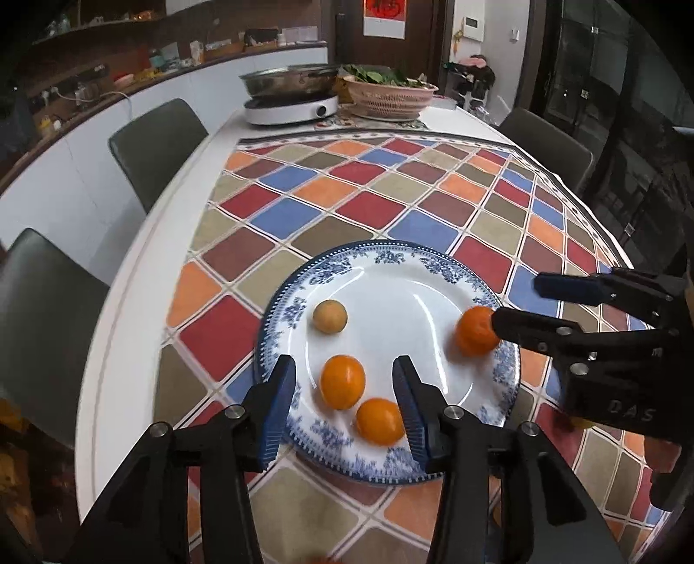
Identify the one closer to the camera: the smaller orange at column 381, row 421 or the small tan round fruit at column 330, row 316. That would be the smaller orange.
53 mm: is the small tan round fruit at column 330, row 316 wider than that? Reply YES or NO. NO
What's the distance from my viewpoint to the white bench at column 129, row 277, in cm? Roughly 26.3 cm.
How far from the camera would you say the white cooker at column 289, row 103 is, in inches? Estimated at 19.6 in.
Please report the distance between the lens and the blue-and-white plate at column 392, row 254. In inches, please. 10.3 in.
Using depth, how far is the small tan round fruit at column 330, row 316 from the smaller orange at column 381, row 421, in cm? Around 8.9 cm.
